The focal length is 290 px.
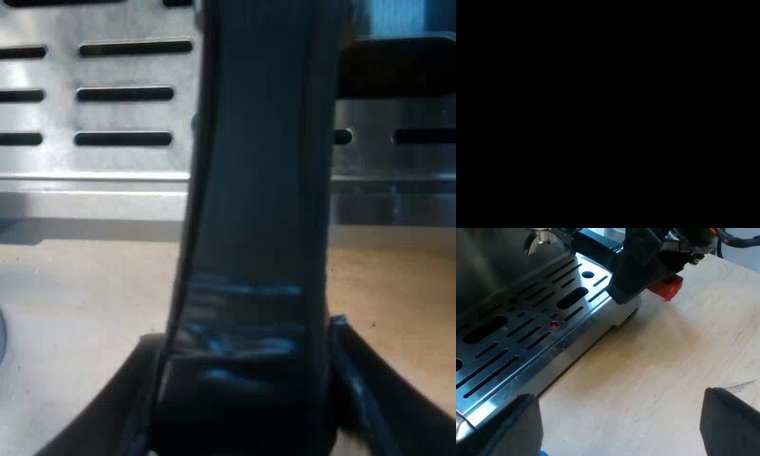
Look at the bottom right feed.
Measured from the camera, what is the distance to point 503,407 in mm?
278

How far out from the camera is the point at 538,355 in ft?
1.03

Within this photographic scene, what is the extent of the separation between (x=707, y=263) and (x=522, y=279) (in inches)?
15.11

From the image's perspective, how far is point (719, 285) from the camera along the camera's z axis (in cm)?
54.5

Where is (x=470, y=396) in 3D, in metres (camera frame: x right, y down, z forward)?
(-0.132, 0.044, 0.271)

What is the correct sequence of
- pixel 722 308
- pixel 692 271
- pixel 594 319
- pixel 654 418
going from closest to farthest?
pixel 654 418, pixel 594 319, pixel 722 308, pixel 692 271

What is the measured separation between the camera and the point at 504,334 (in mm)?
329

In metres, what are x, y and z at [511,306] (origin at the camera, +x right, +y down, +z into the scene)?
(-0.127, -0.054, 0.363)

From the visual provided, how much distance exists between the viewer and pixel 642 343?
423mm

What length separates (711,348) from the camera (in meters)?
0.43

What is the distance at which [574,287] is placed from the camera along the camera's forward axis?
40.2 centimetres

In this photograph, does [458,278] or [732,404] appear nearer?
[732,404]

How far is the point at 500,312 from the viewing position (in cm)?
35.3

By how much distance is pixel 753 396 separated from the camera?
37.7 cm

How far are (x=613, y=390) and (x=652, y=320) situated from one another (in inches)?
6.01

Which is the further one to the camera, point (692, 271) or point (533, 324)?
point (692, 271)

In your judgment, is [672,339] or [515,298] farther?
[672,339]

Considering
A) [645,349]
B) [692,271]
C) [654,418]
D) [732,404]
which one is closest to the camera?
[732,404]

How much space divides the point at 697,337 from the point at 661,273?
20.9cm

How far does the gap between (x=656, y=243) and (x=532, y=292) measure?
216 mm

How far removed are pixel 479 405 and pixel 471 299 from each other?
14.3cm

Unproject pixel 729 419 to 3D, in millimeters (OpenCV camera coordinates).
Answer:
(38, 23, 94)

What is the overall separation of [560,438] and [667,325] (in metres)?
0.24
